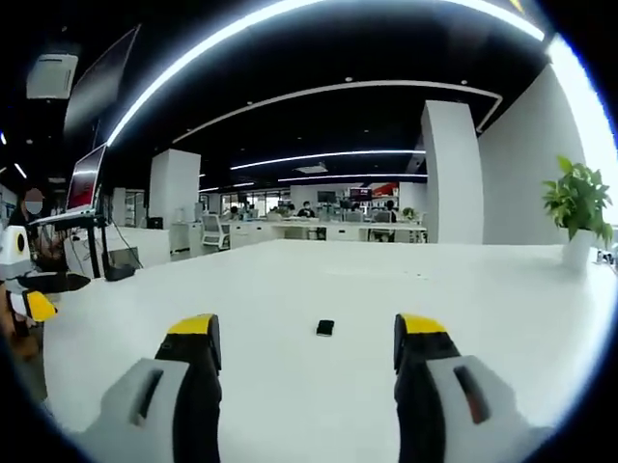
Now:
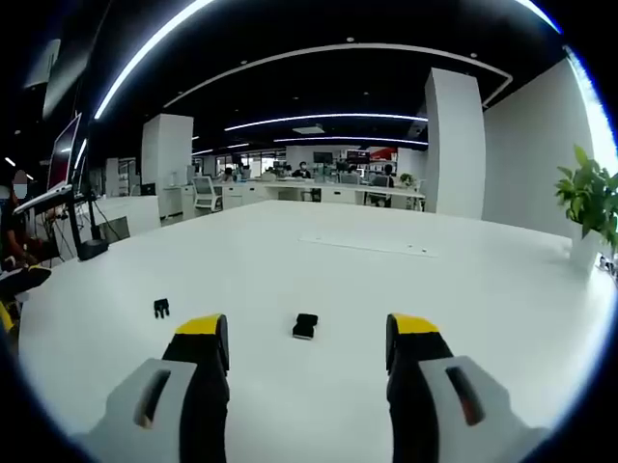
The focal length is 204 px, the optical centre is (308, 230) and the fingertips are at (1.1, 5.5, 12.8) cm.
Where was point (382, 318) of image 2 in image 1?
[390, 320]
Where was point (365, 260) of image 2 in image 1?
[370, 285]
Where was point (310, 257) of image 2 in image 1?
[323, 284]
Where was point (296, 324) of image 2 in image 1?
[318, 328]
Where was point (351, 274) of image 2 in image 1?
[359, 295]
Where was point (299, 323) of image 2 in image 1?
[320, 327]
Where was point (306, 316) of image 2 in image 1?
[325, 322]
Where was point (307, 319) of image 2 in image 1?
[326, 324]
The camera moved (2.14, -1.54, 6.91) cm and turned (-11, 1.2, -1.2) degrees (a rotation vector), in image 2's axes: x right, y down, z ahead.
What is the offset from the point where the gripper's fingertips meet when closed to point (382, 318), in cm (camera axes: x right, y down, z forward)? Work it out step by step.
Same point in image 1: (390, 320)
Lens distortion: too large to triangulate
Estimated depth ≈ 19.1 cm
Right of the camera ≈ 7.9 cm
Down from the camera ≈ 9.3 cm
Offset = (right, down, depth) - fingertips = (7.9, 9.3, 19.1) - (1.1, 5.5, 12.8) = (6.8, 3.8, 6.3) cm
Would closing now pinch that exact spot? no
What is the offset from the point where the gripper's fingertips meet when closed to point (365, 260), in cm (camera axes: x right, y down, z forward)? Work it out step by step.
Same point in image 1: (370, 285)
Lens distortion: too large to triangulate
Estimated depth ≈ 34.0 cm
Right of the camera ≈ 9.9 cm
Down from the camera ≈ 5.2 cm
Offset = (right, down, depth) - fingertips = (9.9, 5.2, 34.0) - (1.1, 5.5, 12.8) = (8.8, -0.3, 21.2) cm
Would closing now pinch that exact spot? no
